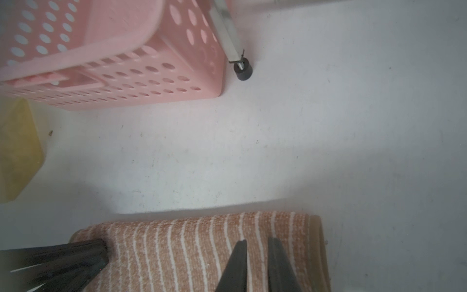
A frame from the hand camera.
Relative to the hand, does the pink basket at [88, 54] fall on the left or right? Left.
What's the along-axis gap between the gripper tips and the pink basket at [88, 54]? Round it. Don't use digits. Five centimetres.
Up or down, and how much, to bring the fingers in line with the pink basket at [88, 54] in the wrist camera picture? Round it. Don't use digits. Nine centimetres up.
